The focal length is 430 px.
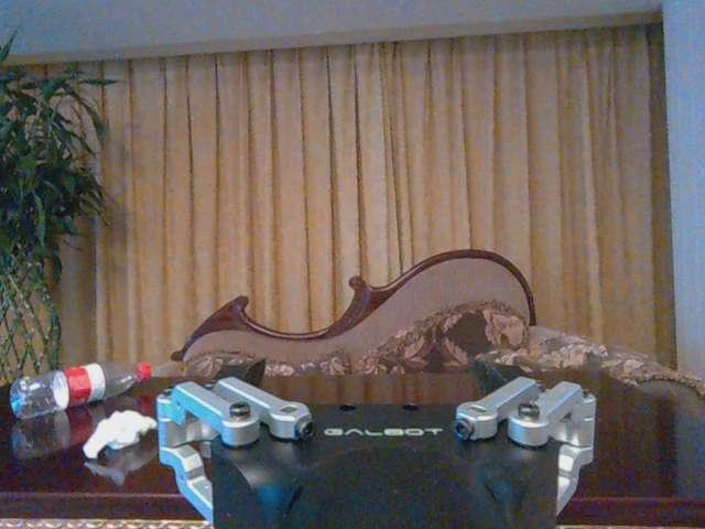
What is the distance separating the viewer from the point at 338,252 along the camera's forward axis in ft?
8.38

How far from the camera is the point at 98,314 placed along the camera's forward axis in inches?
103.67

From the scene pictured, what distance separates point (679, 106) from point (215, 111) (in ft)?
8.04

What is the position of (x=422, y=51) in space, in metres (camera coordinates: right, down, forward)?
(0.442, -1.300, 2.575)

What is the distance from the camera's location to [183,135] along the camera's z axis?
8.642 ft

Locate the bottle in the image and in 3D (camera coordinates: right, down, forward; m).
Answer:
(72,387), at (-0.443, 0.192, 0.684)

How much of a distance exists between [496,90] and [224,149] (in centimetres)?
166.8

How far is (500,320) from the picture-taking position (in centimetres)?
171.1

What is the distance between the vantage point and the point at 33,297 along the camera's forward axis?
2037 millimetres

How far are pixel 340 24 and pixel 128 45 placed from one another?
121.5 centimetres

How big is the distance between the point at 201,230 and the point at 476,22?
6.428 feet

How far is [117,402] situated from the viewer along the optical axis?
2.349ft

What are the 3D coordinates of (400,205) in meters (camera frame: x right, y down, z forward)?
(0.306, -0.368, 2.560)

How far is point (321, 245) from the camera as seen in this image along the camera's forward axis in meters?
2.57

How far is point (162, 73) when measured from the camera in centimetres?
264.6
